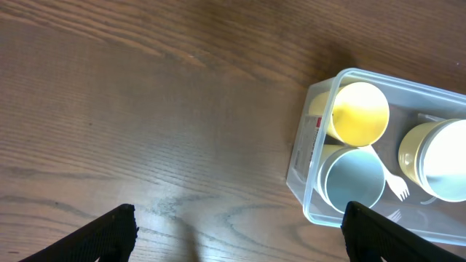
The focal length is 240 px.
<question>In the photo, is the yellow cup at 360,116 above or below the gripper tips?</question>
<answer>above</answer>
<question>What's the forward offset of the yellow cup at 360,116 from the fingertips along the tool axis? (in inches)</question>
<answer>9in</answer>
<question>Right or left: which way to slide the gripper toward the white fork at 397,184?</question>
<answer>right</answer>
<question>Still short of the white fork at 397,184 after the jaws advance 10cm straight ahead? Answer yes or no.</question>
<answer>yes</answer>
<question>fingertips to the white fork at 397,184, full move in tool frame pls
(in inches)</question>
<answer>right: 11in / down: 7in / forward: 10in</answer>
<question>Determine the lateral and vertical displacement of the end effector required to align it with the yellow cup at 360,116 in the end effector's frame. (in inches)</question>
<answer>right: 7in / down: 2in</answer>
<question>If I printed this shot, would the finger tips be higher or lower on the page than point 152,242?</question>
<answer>higher</answer>
